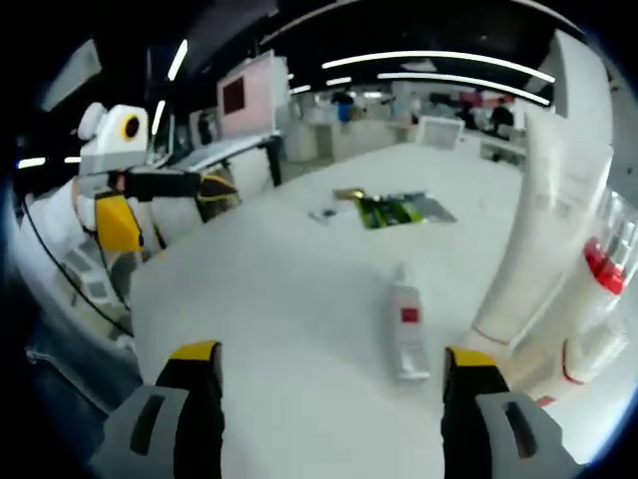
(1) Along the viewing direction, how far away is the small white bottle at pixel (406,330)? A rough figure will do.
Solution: 6 inches
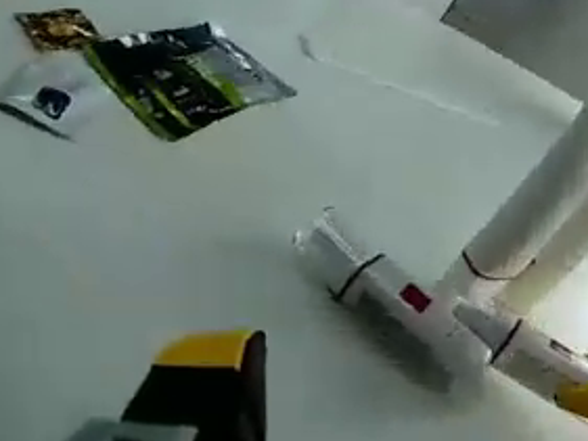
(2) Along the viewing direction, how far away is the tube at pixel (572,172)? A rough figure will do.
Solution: 8 inches
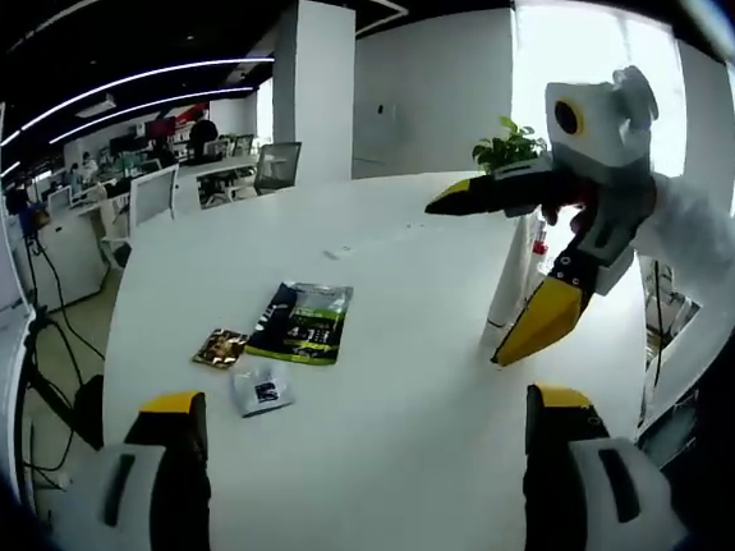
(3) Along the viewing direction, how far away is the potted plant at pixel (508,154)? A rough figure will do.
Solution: 35 inches
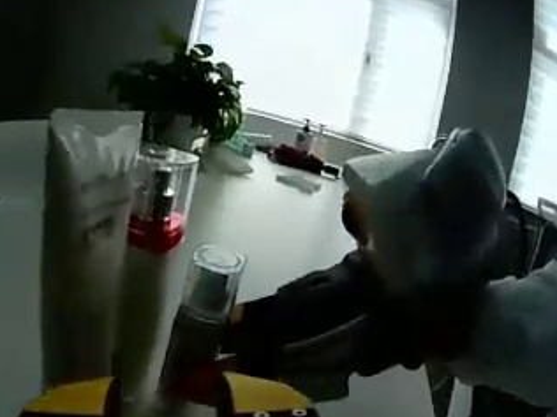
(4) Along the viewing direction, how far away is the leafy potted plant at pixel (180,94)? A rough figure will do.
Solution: 36 inches
